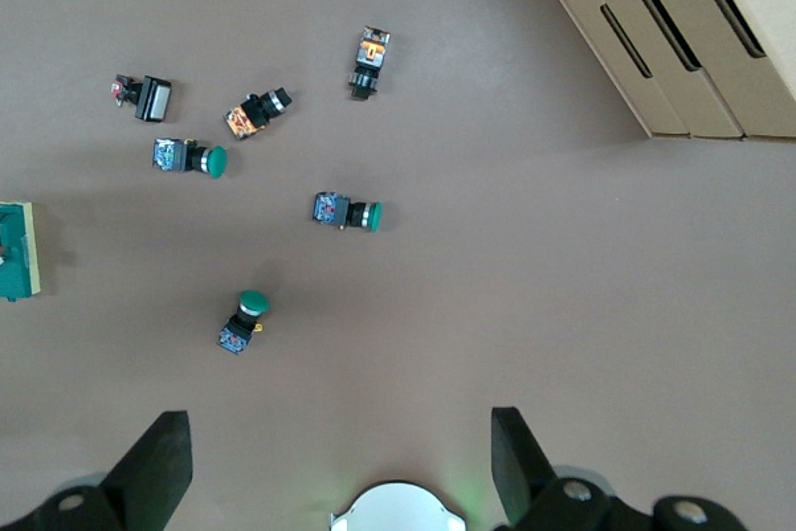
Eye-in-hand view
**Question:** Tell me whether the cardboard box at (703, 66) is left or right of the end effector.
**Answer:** right

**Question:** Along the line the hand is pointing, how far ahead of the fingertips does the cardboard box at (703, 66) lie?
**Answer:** Roughly 28.2 cm.

